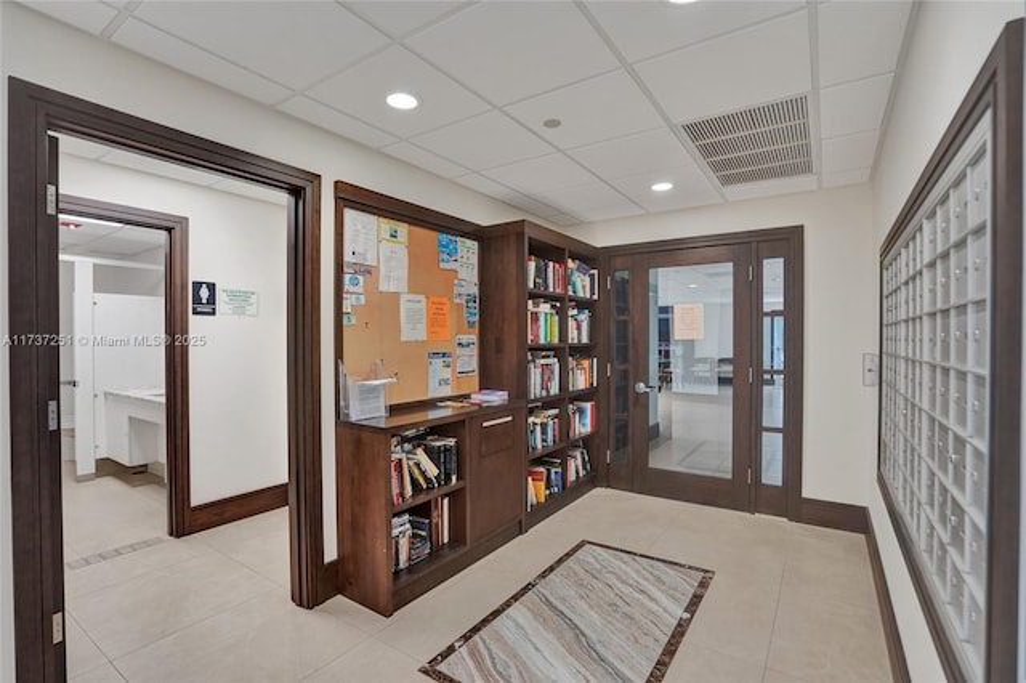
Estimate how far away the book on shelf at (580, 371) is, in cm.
453.5
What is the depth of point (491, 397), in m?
3.572
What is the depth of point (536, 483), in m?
3.895
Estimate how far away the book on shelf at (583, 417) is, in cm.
454.3
